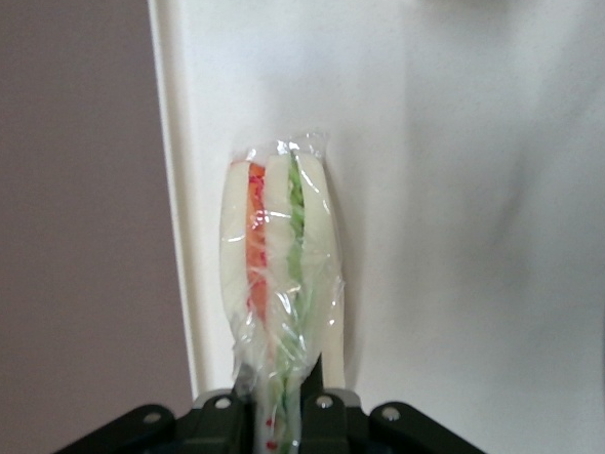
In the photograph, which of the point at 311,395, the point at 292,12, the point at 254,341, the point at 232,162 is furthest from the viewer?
the point at 232,162

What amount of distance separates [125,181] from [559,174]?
0.221m

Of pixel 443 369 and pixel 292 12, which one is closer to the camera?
pixel 292 12

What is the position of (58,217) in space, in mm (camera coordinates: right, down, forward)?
(-135, -5, 221)

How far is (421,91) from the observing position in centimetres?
18.6

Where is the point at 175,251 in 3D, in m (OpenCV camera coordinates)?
(-0.070, 0.014, 0.219)

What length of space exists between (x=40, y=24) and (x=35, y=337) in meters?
0.178

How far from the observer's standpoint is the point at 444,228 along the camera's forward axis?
0.201m

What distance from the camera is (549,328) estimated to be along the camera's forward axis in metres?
0.210

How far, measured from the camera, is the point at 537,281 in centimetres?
20.4

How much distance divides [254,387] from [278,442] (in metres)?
0.018

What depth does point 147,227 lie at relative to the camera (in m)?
0.217

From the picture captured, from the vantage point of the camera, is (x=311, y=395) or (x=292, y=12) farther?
(x=292, y=12)

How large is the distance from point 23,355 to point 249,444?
0.204 meters

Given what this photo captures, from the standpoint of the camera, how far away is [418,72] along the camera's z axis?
7.22 inches

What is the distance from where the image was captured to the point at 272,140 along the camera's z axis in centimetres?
19.8

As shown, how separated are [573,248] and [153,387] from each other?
0.830ft

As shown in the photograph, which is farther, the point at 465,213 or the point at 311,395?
the point at 465,213

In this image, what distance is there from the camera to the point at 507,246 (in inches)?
7.91

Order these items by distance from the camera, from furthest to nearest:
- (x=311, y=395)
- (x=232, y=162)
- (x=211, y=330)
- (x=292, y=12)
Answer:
(x=211, y=330) → (x=232, y=162) → (x=292, y=12) → (x=311, y=395)

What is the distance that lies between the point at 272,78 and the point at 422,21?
0.074 m

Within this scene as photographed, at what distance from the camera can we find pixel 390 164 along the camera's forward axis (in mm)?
196

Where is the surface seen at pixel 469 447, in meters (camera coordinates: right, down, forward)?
(0.038, 0.050, 0.087)
